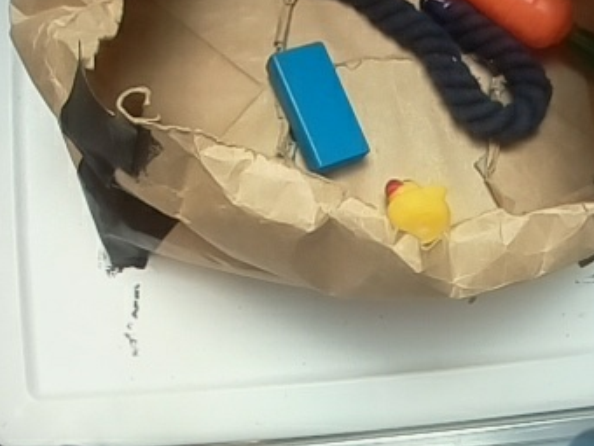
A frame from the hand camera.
(1) If the robot turns its camera a little to the right, does the duck at pixel (416, 210) move toward the middle of the view? Return JSON.
Solution: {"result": "yes"}
(2) If the picture were mirrored horizontally, on which side of the duck at pixel (416, 210) would the blue block at pixel (315, 107) show up, right or left? Return JSON.
Solution: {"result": "right"}
